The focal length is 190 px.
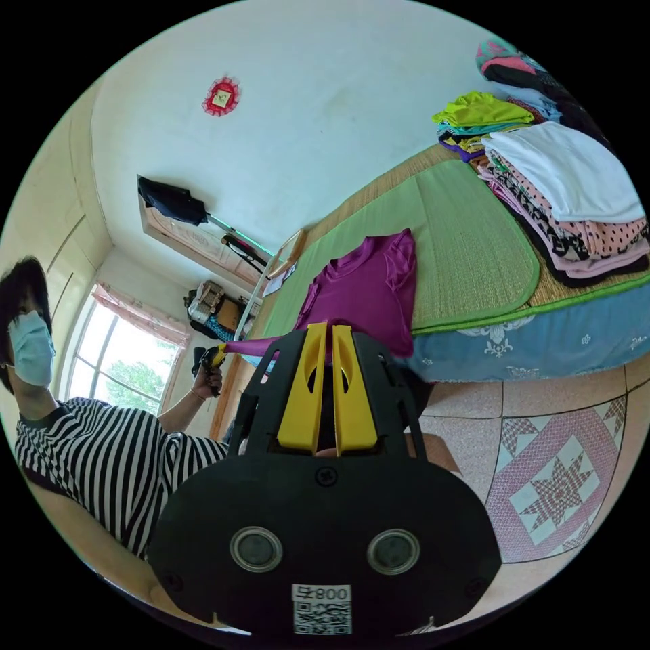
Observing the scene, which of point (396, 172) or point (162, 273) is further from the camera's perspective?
point (162, 273)

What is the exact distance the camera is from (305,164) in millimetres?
1127

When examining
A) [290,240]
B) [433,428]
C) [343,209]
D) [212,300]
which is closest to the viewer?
[433,428]

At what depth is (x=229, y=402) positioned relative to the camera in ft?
12.129

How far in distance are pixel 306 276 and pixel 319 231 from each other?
51.9 cm

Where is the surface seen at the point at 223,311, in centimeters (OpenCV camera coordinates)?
(-195.0, -36.9, 323.6)

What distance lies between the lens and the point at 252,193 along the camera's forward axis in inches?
56.06

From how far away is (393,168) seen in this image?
3.379 feet

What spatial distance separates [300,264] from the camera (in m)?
1.521

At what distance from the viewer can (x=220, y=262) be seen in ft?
8.808

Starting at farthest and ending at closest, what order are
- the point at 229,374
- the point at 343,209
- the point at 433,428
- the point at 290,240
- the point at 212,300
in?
the point at 229,374
the point at 212,300
the point at 290,240
the point at 343,209
the point at 433,428

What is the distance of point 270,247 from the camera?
2.077m

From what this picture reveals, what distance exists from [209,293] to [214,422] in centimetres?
280.2

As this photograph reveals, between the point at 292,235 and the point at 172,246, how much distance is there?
2306 mm

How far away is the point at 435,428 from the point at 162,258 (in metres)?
4.483

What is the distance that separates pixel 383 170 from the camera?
105.7 cm

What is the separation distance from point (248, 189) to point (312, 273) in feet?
3.630

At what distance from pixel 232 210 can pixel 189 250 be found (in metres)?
1.554

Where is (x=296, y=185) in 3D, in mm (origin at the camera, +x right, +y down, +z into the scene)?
(-262, -1221, 1314)

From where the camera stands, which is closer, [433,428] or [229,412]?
[433,428]

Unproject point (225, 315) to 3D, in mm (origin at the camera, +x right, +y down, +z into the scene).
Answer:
(-1926, -294, 3251)

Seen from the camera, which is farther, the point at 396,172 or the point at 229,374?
the point at 229,374

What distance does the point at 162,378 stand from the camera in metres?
3.095
